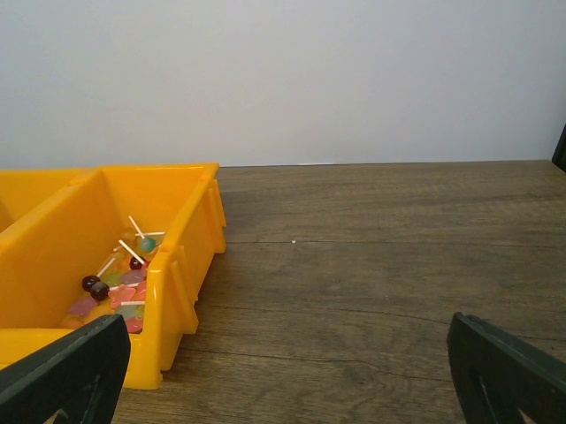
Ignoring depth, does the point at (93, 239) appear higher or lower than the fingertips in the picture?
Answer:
higher
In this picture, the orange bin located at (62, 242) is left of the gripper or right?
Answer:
left
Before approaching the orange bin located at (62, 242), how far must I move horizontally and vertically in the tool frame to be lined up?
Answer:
17.3 centimetres to the left, 6.2 centimetres down
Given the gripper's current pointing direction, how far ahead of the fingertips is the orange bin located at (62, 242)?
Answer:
~15.6 centimetres
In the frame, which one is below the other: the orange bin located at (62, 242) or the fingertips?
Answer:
the fingertips
